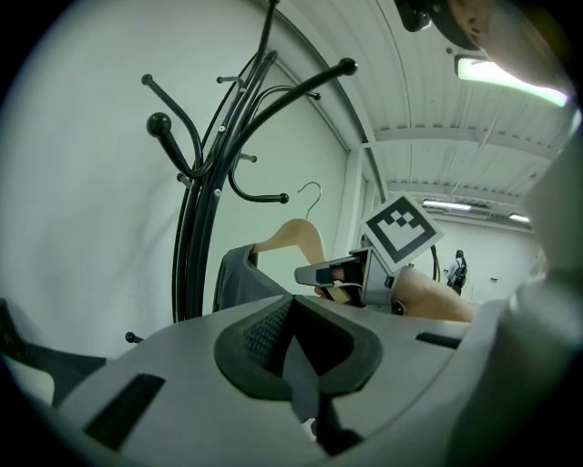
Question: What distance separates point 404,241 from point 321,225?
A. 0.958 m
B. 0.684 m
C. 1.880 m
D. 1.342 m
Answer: D

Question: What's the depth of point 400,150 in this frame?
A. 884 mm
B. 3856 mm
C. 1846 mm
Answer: C

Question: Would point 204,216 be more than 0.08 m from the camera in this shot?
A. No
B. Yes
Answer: B

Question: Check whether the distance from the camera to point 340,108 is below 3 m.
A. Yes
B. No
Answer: A

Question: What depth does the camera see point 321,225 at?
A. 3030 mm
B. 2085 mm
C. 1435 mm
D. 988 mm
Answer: C

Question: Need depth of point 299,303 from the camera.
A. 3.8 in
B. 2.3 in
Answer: A

